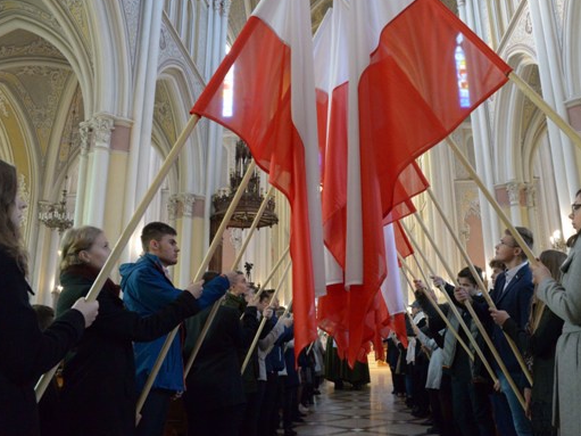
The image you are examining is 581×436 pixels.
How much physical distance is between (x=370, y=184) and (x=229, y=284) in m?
0.92

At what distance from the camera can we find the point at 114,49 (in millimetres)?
8540

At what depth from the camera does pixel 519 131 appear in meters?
11.2

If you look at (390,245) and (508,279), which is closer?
(508,279)

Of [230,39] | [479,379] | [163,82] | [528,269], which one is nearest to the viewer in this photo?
[528,269]

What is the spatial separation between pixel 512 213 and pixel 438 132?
9.56 metres

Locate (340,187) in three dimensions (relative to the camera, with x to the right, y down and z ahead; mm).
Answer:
(316, -193, 3243)

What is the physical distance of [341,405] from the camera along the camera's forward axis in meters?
8.70

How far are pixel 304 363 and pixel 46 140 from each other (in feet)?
32.8

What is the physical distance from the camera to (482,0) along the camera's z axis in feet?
39.5

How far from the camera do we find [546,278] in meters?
2.08

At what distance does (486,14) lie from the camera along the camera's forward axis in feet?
38.8

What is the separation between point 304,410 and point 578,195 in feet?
23.4

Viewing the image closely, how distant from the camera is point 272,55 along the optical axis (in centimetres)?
291

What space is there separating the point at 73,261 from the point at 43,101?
1321 cm

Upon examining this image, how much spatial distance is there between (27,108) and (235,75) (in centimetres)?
1284

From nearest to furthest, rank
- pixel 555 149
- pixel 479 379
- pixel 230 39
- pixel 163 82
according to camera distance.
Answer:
1. pixel 479 379
2. pixel 555 149
3. pixel 163 82
4. pixel 230 39

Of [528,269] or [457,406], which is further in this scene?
[457,406]

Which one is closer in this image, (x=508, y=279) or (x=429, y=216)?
(x=508, y=279)

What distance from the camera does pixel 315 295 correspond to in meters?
2.58

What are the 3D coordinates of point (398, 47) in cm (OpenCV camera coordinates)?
(61, -97, 290)

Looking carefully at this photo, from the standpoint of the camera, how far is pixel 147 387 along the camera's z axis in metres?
2.22

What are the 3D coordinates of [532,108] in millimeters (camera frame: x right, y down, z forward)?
(5712, -2574, 11866)
